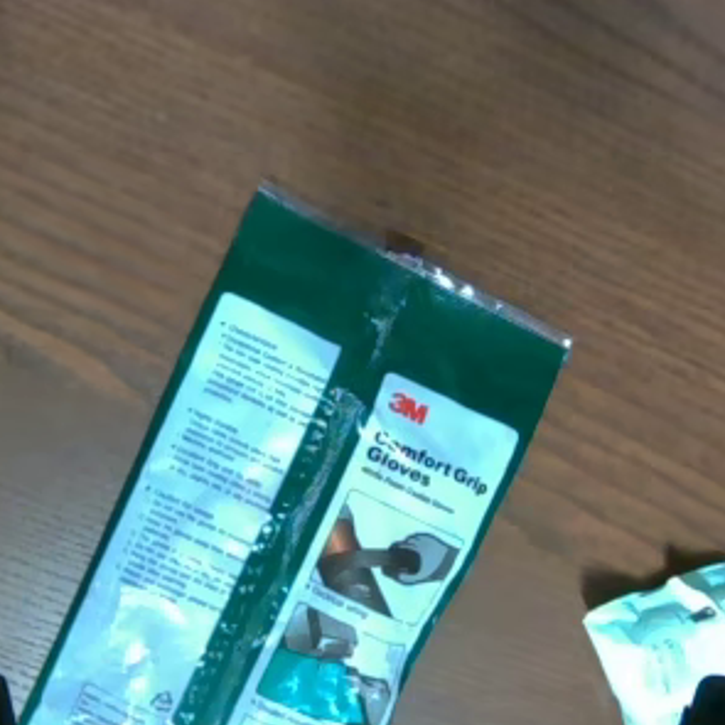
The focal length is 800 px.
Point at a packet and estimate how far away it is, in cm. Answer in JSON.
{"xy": [350, 411], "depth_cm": 30.6}
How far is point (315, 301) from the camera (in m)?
0.312
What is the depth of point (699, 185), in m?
0.327
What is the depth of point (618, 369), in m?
0.328
